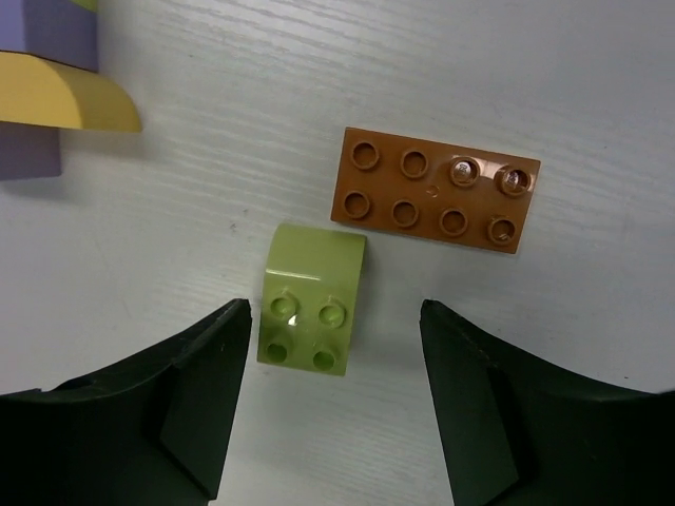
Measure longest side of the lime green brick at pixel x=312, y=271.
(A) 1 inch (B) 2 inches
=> B
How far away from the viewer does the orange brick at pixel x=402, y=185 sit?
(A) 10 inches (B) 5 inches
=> B
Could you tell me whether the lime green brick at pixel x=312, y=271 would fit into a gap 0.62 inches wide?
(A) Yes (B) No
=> B
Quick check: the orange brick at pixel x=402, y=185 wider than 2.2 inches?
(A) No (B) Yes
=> A
